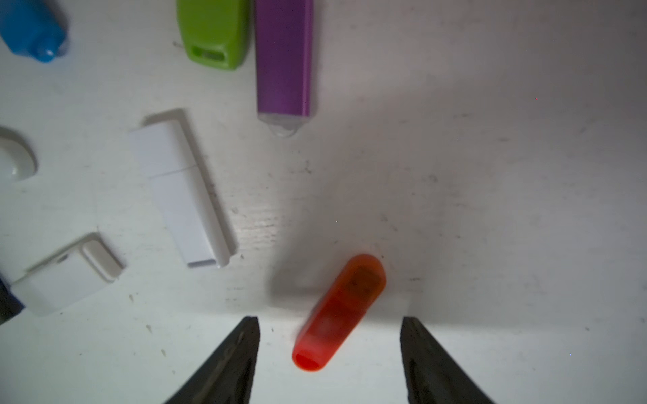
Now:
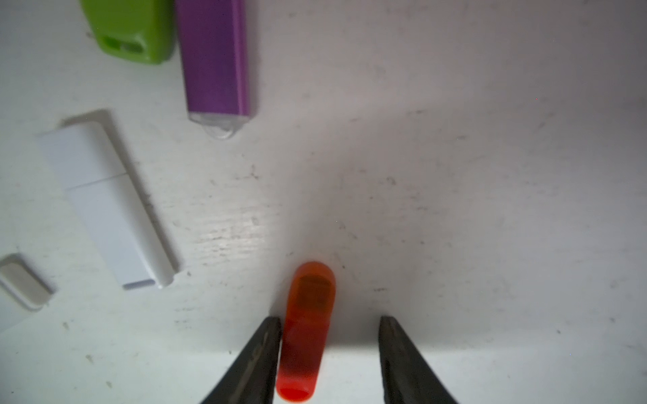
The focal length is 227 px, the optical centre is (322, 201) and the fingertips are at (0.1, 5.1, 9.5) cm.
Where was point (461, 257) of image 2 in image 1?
[494, 252]
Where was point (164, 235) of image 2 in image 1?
[224, 221]
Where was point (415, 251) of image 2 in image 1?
[451, 245]
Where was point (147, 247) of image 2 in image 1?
[211, 231]
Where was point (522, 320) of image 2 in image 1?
[550, 315]
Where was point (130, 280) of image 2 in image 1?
[194, 259]
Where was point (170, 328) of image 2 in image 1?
[221, 305]
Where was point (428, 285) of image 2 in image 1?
[461, 278]
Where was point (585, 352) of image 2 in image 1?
[612, 351]
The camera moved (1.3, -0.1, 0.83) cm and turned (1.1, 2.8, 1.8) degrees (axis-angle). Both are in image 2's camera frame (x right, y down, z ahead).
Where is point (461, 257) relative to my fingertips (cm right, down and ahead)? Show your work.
Match in image 1: (494, 252)
Lens distortion: small
Corrected for the turn = (494, 252) rotated by (-1.1, -2.8, -1.8) degrees = (479, 250)
Shift in x = 479 - 461 = 18 px
Pixels from centre = 479 - 322 = 157 px
Depth = (focal length * move right - pixels from centre * move ahead) / shift = (227 * 1.3 - 157 * 0.83) / 18 = (295.1 - 130.31) / 18 = 164.79 / 18 = 9.2 cm
Right of the camera ≈ 5.6 cm
Down from the camera ≈ 2.1 cm
Offset = (right, down, depth) - fingertips = (5.6, 2.1, 9.2) - (0.1, 5.1, 9.5) = (5.5, -3.0, -0.3) cm
Between the fingers? no
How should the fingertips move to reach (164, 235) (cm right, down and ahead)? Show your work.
Match in image 1: (224, 221)
Lens distortion: small
Corrected for the turn = (224, 221) rotated by (-1.1, -2.8, -1.8) degrees = (211, 229)
Shift in x = 211 - 164 = 47 px
Pixels from centre = 211 - 322 = -111 px
Depth = (focal length * move right - pixels from centre * move ahead) / shift = (227 * 1.3 - (-111) * 0.83) / 47 = (295.1 - (-92.13)) / 47 = 387.23 / 47 = 8.2 cm
Right of the camera = (x - centre x) * depth / focal length = (164 - 322) * 8.2 / 227 = -5.7 cm
Down from the camera = (y - centre y) * depth / focal length = (235 - 201) * 8.2 / 227 = 1.2 cm
Offset = (right, down, depth) - fingertips = (-5.7, 1.2, 8.2) - (0.1, 5.1, 9.5) = (-5.8, -3.9, -1.3) cm
Between the fingers? no
